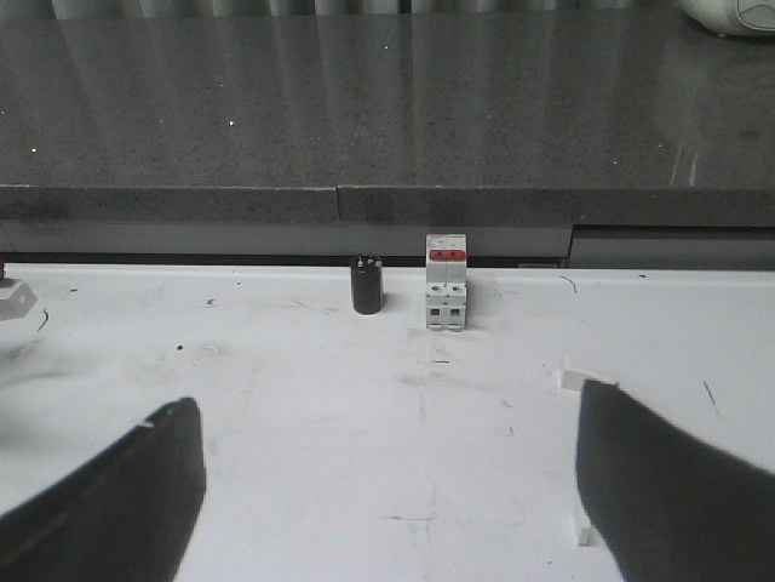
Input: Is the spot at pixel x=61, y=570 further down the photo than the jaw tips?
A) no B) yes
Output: B) yes
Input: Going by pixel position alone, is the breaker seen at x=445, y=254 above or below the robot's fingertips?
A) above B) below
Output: A) above
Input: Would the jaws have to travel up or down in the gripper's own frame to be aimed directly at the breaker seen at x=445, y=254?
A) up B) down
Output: B) down
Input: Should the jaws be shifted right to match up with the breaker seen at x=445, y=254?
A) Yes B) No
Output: A) Yes
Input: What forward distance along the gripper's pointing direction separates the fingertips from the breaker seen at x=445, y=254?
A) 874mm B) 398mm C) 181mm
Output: B) 398mm
